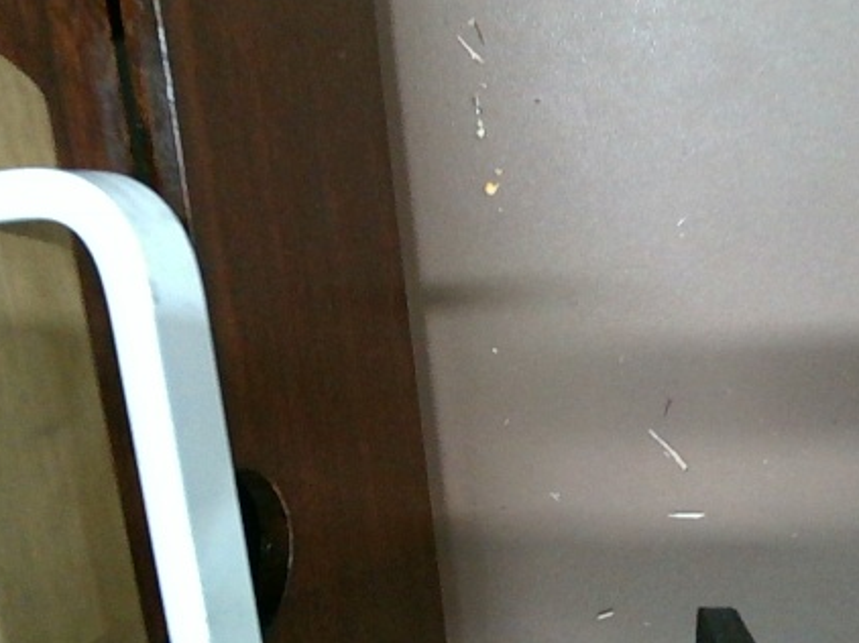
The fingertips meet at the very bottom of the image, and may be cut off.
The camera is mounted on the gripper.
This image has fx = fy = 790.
- The distance from the gripper fingertips to the white handle is what in centimetres?
- About 10.0 cm.
